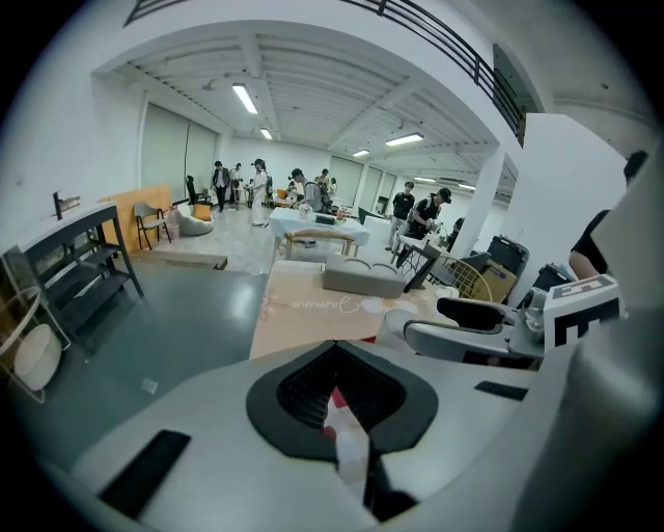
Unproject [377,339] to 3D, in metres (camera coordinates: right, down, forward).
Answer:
(0.071, 0.120, 0.235)

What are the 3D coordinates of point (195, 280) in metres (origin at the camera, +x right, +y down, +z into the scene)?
(-1.303, 0.142, 1.197)

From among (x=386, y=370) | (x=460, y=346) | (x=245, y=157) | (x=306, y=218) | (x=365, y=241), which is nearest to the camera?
(x=386, y=370)

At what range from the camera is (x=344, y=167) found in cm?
490.5

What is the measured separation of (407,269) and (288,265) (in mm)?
406

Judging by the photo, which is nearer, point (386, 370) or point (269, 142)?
point (386, 370)

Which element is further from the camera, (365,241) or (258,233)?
(258,233)

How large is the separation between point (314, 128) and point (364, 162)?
2.130 meters

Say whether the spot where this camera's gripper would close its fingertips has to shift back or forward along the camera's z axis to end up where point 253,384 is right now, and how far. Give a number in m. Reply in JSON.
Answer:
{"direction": "back", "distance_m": 0.057}

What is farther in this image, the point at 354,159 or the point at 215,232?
the point at 354,159

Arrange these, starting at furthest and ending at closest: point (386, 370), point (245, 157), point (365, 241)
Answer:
1. point (245, 157)
2. point (365, 241)
3. point (386, 370)

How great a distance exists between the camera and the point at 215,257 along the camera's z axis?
1777 millimetres

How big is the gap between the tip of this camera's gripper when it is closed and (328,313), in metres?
0.248

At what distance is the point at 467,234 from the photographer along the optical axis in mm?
1893

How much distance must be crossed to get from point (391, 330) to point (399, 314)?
4.3cm

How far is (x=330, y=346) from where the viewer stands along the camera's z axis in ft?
0.308

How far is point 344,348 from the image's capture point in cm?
9.1

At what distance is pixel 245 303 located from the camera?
114.1 centimetres

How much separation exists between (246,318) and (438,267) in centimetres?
178.8

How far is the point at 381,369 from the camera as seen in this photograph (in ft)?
0.216

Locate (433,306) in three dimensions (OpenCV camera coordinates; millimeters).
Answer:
(326, 134, 452)

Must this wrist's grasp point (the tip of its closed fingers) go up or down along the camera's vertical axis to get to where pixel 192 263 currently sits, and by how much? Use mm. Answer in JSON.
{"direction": "up", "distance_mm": 74}

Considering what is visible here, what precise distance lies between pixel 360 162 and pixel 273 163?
299.9cm

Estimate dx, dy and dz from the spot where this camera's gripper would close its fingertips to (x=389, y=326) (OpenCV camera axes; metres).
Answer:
(0.075, 0.038, 0.106)

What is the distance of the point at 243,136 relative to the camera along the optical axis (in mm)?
3904

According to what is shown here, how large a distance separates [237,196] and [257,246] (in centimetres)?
323.2

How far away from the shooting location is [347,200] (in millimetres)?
5384
